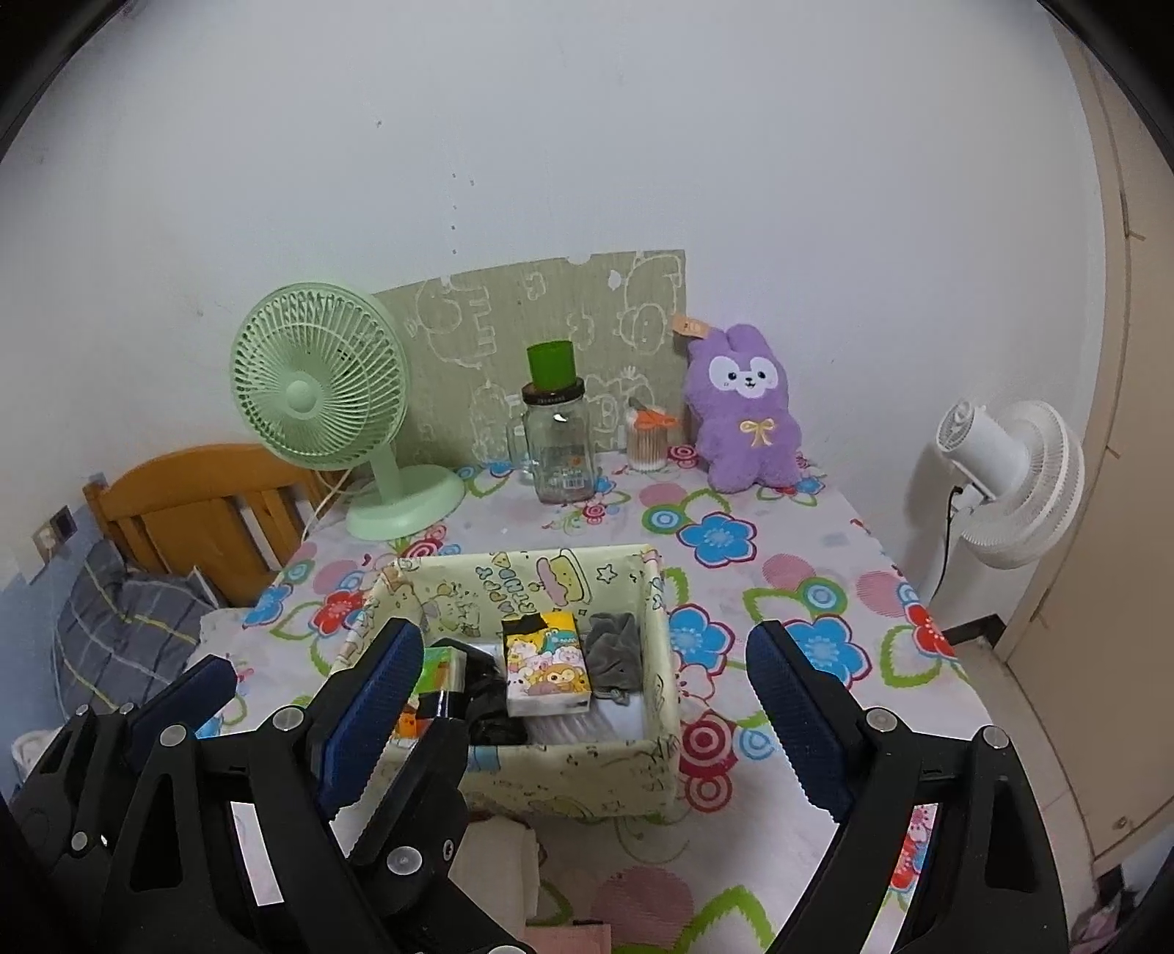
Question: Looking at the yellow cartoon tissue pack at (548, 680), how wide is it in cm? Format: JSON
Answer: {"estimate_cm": 4.8}

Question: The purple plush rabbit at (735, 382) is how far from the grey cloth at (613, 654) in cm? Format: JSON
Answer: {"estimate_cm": 37.4}

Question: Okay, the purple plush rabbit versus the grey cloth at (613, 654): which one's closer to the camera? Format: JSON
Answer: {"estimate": "grey cloth"}

